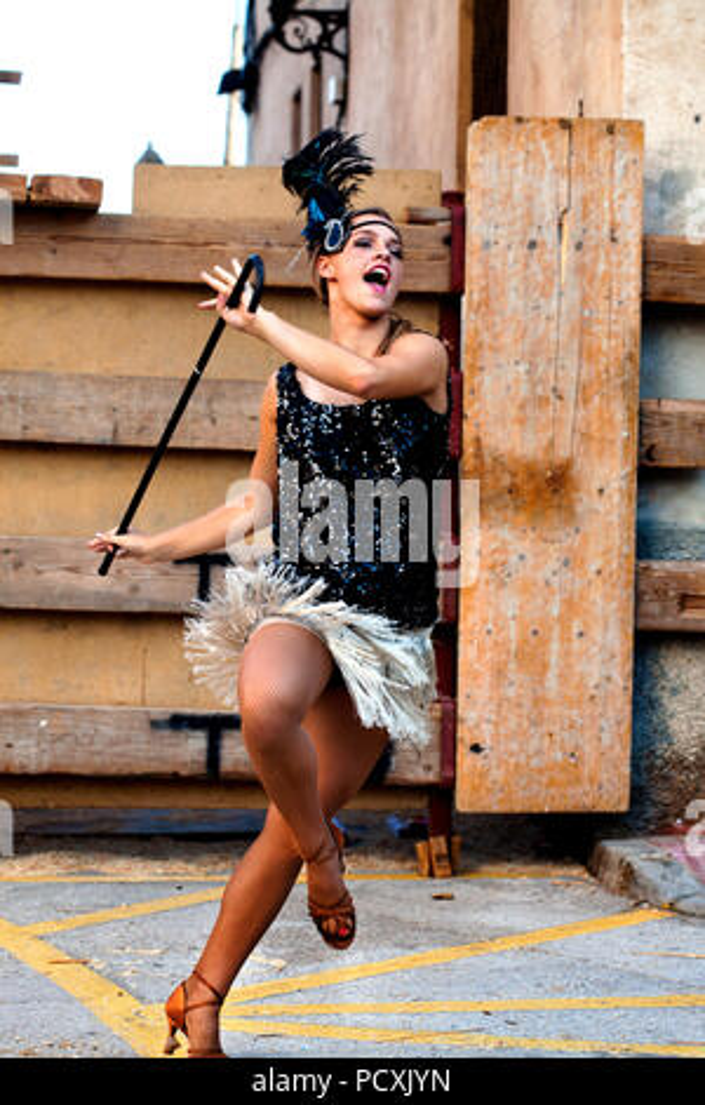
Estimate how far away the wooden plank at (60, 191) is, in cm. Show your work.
Edge pixels: (27, 190), (103, 195)
Actual size ≈ 28.3 cm
Apparent size = √((103 - 27)² + (195 - 190)²) = 76 px
Focal length ≈ 3270 px
Distance from the camera = focal length · actual size / apparent size = 3270 · 28.3 / 76 = 1217.6 cm
